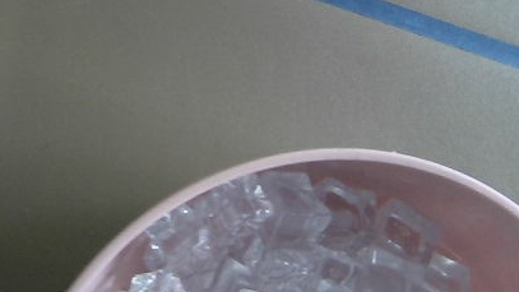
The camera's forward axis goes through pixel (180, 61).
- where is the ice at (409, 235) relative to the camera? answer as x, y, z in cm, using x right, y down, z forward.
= 9.3, 7.0, 23.8
